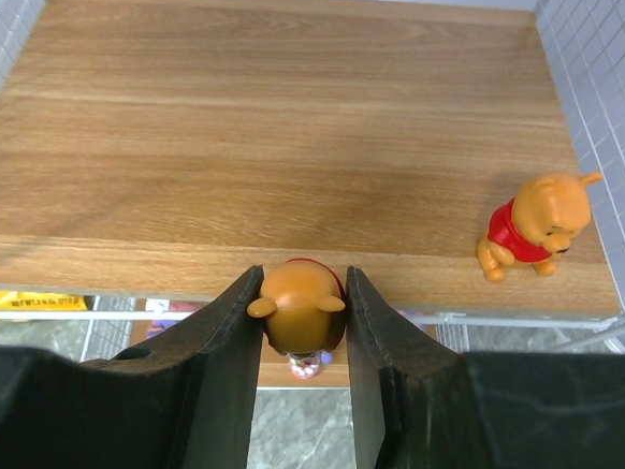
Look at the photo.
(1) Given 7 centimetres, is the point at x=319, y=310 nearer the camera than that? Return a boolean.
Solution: false
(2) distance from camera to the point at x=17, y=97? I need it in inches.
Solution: 8.3 inches
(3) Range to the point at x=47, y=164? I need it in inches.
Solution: 7.6 inches
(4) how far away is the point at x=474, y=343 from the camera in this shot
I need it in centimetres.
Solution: 41.7 centimetres
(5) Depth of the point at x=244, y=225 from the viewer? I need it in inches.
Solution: 7.2 inches
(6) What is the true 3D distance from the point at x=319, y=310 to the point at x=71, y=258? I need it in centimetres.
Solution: 12.5 centimetres
